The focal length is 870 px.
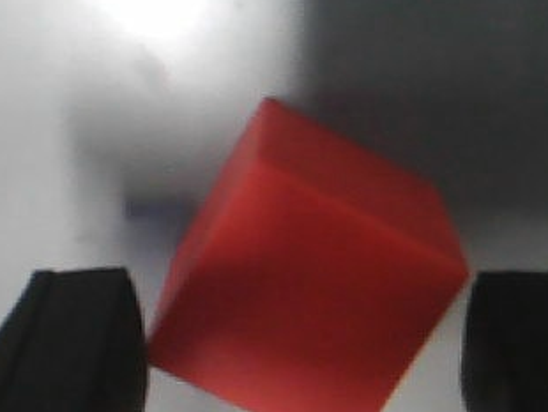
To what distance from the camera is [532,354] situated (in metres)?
0.10

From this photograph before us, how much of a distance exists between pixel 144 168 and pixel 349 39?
4.3 centimetres

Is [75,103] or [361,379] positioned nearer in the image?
[361,379]

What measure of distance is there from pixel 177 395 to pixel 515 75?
8.5 cm

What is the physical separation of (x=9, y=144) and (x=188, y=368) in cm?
5.9

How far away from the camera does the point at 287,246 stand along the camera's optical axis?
0.12m

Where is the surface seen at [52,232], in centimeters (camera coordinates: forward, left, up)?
(16.4, 4.0, -0.5)

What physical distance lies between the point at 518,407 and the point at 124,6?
9.1 centimetres

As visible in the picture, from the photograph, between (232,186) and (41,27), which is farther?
(41,27)

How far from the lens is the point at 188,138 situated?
0.513 ft

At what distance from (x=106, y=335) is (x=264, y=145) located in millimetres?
36

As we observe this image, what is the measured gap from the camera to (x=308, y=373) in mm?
125

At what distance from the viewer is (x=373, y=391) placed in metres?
0.12

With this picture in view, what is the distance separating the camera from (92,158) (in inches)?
6.20

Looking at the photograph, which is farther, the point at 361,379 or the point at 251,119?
the point at 251,119

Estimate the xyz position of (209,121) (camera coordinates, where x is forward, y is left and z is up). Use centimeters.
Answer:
(15.6, 1.1, 1.5)

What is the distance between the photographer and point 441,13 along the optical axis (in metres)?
0.15

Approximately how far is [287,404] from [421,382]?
0.166 ft

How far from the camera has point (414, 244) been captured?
120mm

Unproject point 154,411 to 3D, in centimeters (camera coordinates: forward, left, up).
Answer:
(17.0, 2.2, -3.8)

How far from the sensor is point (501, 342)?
10.4 centimetres
